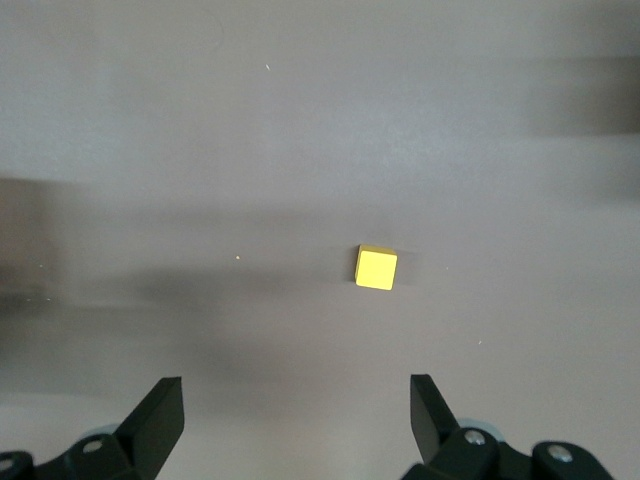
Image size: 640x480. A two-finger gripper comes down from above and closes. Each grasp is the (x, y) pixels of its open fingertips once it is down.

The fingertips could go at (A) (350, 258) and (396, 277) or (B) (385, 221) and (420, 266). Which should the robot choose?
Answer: A

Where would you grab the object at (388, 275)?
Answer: [[349, 261], [398, 268]]

